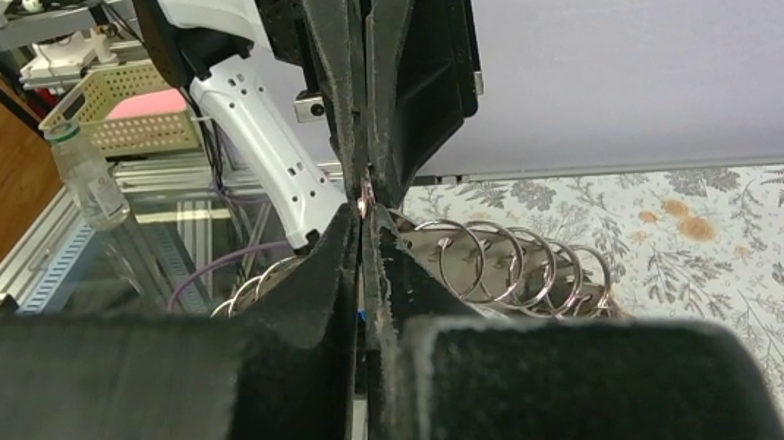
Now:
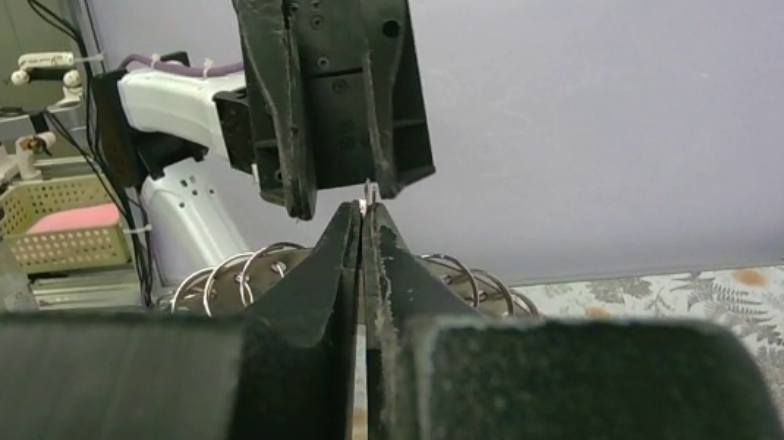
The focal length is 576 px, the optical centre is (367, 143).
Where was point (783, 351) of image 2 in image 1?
out of view
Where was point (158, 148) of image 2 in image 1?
[202, 47]
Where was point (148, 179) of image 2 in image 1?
[195, 80]
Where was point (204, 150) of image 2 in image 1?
[249, 45]
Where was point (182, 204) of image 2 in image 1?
[232, 104]
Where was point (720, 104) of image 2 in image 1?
out of view
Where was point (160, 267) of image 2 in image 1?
[229, 151]
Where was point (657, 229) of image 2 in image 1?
[753, 116]
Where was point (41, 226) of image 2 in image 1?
[118, 111]
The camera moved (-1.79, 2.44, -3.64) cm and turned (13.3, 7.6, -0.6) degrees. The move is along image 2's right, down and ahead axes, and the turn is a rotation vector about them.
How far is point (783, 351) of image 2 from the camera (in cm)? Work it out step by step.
In image 1: out of view, so can't triangulate
Estimated depth ≈ 67.1 cm
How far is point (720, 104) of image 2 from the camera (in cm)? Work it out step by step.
In image 1: out of view, so can't triangulate
Estimated depth ≈ 79.8 cm
